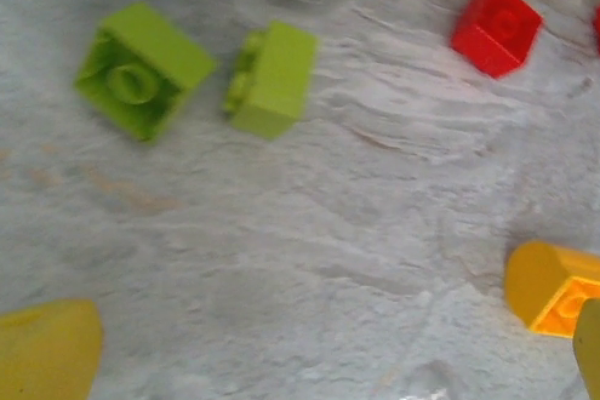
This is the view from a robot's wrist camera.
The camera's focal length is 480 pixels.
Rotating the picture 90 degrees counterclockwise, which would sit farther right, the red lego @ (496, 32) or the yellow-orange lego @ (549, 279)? the yellow-orange lego
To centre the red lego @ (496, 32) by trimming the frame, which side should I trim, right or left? left
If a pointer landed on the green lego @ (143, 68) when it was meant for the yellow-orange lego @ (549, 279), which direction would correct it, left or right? right
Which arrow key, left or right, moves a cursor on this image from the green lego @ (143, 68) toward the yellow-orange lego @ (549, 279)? right
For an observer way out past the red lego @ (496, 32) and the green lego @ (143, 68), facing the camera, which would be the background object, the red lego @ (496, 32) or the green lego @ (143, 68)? the green lego
